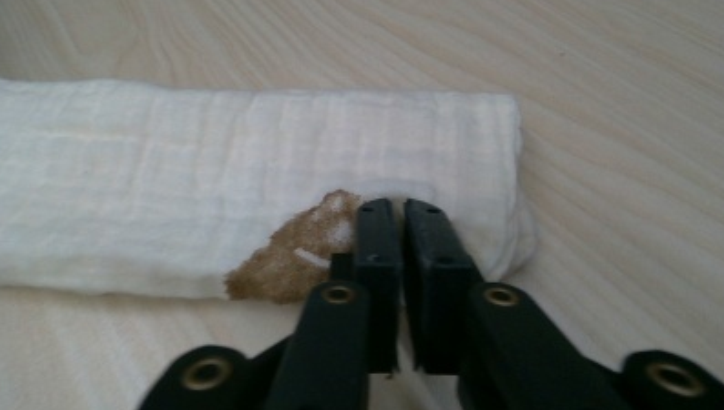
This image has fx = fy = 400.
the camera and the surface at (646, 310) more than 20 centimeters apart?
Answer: no
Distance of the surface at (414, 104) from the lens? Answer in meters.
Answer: 0.127 meters
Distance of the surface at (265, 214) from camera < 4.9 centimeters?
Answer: no
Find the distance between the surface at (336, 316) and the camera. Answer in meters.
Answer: 0.065 meters
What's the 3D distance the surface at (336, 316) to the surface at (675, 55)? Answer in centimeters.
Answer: 18.1 centimeters
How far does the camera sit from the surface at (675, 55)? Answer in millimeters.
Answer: 161 millimeters
